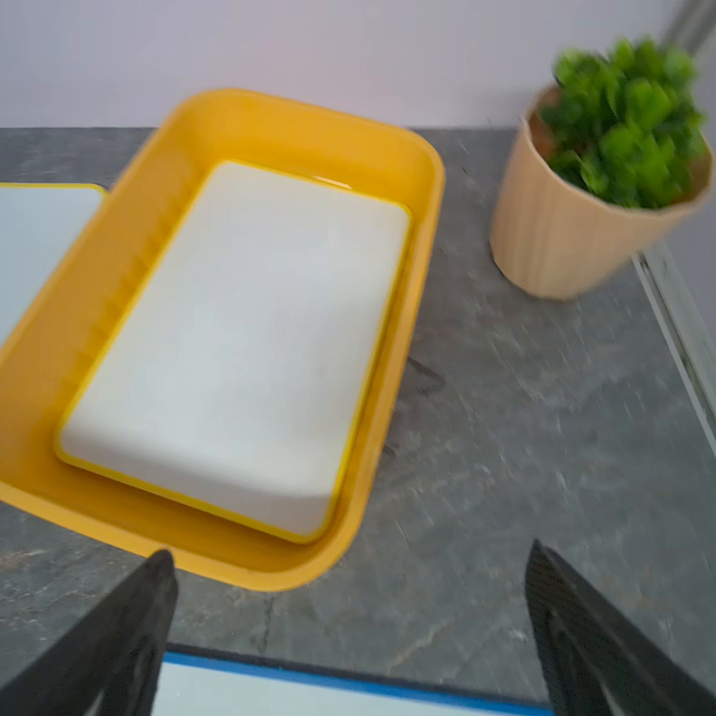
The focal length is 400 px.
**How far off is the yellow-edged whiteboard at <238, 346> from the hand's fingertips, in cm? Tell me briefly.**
Something like 26.3 cm.

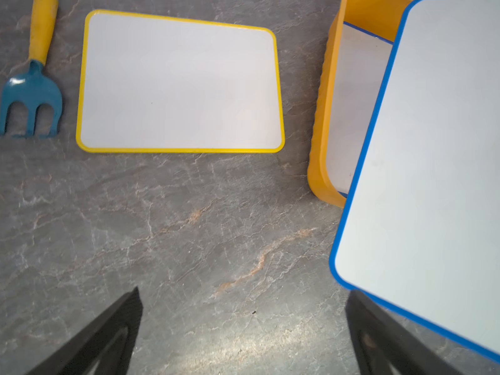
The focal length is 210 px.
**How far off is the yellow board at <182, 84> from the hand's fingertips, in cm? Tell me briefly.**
Something like 31.4 cm.

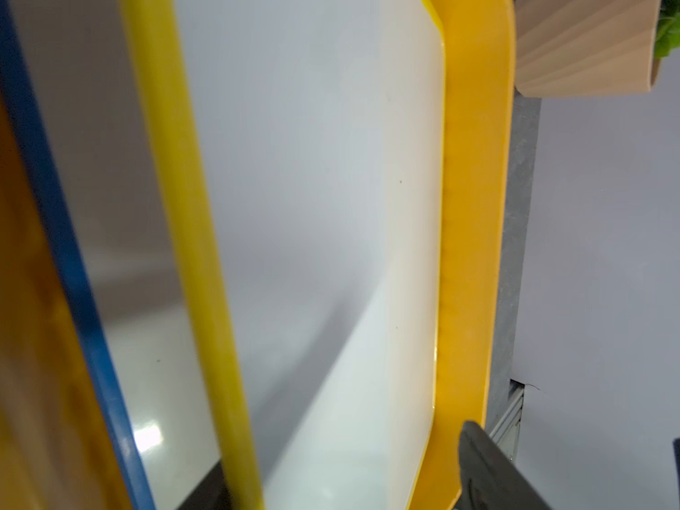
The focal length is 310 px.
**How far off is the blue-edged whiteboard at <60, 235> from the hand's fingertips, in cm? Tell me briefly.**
Something like 12.6 cm.

